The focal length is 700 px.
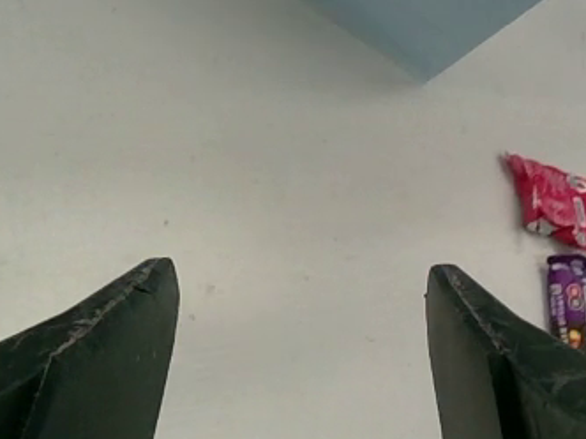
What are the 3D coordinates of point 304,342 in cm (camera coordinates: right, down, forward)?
(0.7, 7.4, 41.8)

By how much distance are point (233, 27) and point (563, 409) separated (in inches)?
17.00

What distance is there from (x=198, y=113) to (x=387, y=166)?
14.6 centimetres

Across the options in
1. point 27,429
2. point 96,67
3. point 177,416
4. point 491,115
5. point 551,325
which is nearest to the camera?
point 27,429

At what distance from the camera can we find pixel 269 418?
1.284ft

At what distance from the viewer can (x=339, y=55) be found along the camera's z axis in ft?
1.677

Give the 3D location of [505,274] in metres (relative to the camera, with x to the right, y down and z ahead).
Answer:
(0.163, 0.042, 0.526)

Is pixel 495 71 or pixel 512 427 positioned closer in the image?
pixel 512 427

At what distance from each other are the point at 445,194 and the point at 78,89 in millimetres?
273

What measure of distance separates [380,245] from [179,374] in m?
0.168

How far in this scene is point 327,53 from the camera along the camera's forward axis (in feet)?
1.658

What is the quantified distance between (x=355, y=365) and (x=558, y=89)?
14.59 inches

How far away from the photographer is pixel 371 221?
1.559 ft

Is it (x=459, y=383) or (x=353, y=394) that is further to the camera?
(x=353, y=394)

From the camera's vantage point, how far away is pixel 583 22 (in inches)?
27.96

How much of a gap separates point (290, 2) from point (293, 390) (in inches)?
10.85

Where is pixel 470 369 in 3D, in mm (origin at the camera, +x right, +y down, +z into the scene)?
(26, 22, 102)

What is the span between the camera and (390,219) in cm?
48.6

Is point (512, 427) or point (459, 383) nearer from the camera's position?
point (512, 427)

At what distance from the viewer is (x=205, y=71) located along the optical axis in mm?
446

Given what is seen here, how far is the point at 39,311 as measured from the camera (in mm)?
349

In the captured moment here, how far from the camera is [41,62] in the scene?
391 mm

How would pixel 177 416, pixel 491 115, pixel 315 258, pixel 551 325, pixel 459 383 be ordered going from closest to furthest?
pixel 459 383
pixel 177 416
pixel 315 258
pixel 551 325
pixel 491 115
